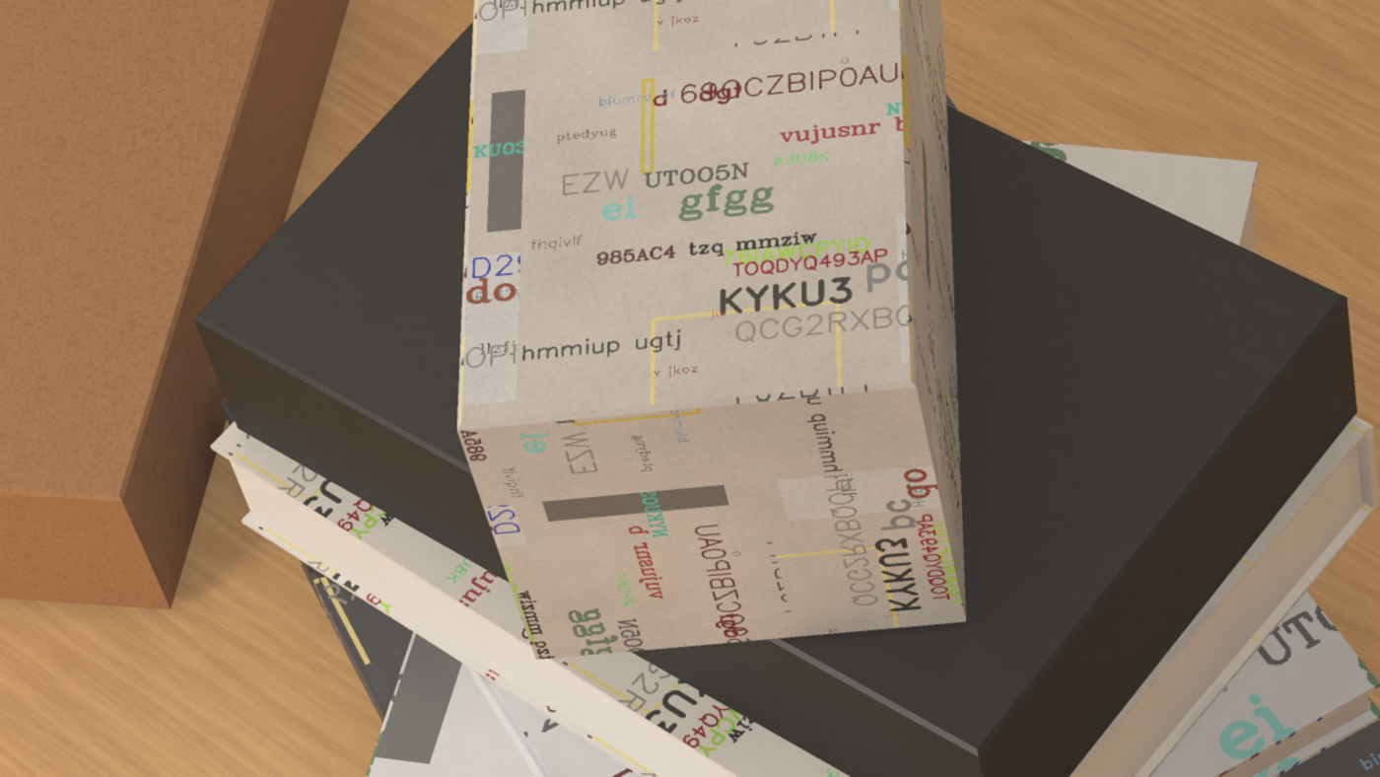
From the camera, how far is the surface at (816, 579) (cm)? Around 79.6 cm
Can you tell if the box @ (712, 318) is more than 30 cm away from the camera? Yes
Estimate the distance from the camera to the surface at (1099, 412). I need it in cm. Around 82.8 cm
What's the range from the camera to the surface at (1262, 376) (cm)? Around 82.7 cm
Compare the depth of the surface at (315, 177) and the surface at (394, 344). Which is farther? The surface at (315, 177)
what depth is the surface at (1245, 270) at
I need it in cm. Around 84.1 cm
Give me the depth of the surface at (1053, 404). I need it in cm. Around 83.1 cm
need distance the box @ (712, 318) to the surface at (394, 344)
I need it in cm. Around 11.1 cm
